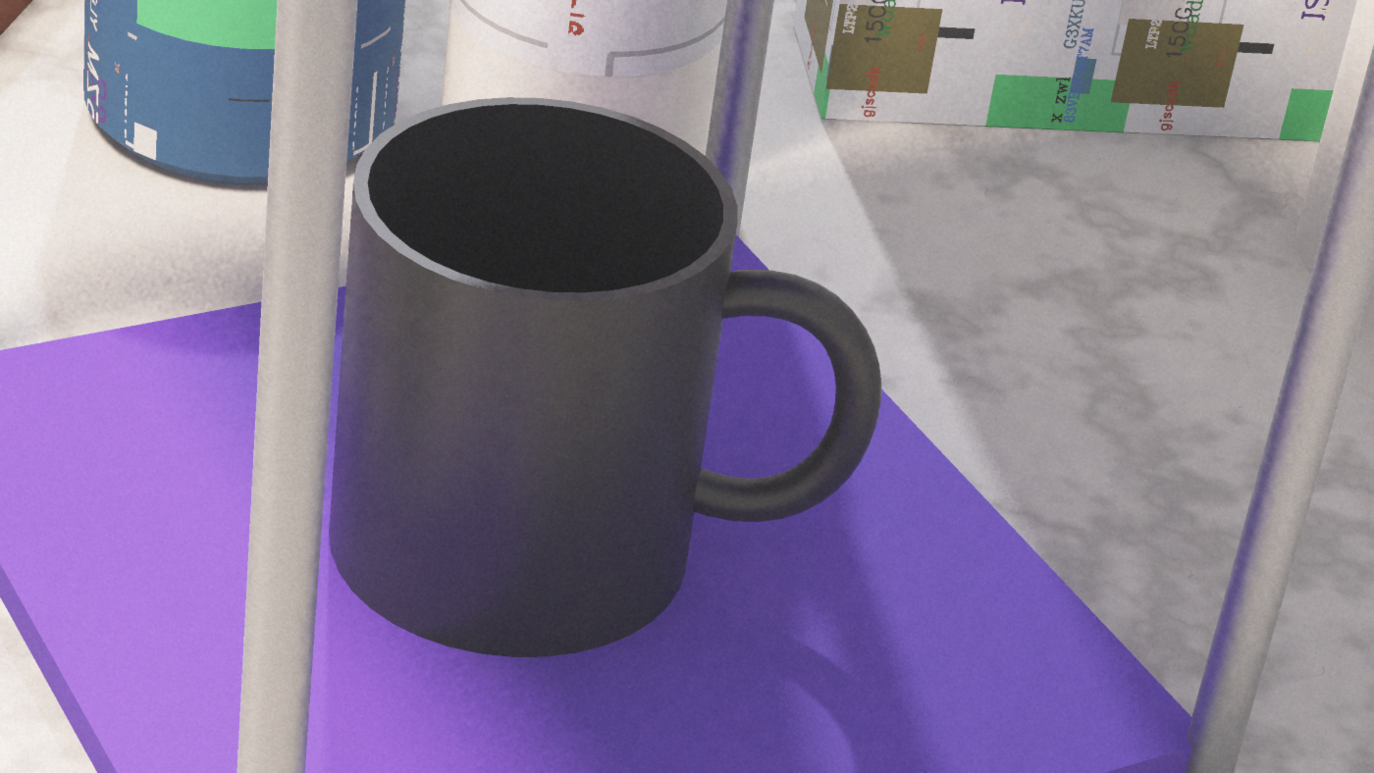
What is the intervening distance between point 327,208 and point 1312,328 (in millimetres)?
229

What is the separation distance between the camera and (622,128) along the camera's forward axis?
2.340ft

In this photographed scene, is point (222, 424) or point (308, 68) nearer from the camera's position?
point (308, 68)

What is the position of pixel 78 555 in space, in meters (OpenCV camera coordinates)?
(-0.134, 0.037, 0.713)

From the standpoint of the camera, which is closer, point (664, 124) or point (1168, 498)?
point (1168, 498)

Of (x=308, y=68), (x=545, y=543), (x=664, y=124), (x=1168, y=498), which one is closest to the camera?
(x=308, y=68)

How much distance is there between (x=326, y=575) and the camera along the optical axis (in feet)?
2.355

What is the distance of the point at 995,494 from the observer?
79.0 cm

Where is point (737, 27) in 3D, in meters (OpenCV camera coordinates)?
(0.013, -0.091, 0.825)

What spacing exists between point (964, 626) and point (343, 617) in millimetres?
140

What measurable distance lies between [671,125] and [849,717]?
230mm

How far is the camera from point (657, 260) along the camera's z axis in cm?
72.4

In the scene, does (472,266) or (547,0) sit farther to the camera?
(547,0)

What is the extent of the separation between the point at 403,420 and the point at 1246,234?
1.048 feet

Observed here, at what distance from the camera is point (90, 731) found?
66.9 centimetres

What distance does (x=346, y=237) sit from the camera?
85.0 cm

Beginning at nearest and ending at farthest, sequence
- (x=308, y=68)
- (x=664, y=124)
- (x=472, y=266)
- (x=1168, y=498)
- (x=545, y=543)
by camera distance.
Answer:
1. (x=308, y=68)
2. (x=545, y=543)
3. (x=472, y=266)
4. (x=1168, y=498)
5. (x=664, y=124)

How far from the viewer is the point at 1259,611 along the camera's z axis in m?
0.679

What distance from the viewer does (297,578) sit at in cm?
54.0

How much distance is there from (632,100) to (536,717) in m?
0.230

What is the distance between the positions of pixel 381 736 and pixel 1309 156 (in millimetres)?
393

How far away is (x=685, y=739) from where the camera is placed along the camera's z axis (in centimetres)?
68.7

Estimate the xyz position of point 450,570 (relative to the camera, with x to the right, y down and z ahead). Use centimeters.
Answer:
(-5.0, 3.9, 69.1)
